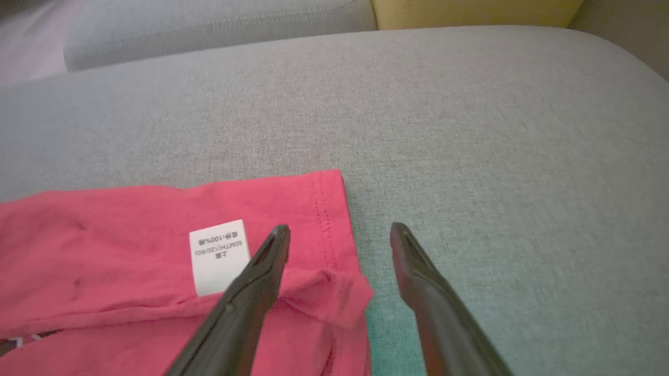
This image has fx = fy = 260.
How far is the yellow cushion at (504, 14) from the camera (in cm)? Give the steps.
Real span ≈ 27.6 cm
Edge pixels: (375, 14), (575, 14)
Span in pixels = 575 − 375 = 200 px
Distance = focal length × real span / span in pixels = 260 × 27.6 / 200 = 35.9 cm
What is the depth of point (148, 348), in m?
0.128
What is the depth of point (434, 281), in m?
0.075
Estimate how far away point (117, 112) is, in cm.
25.0
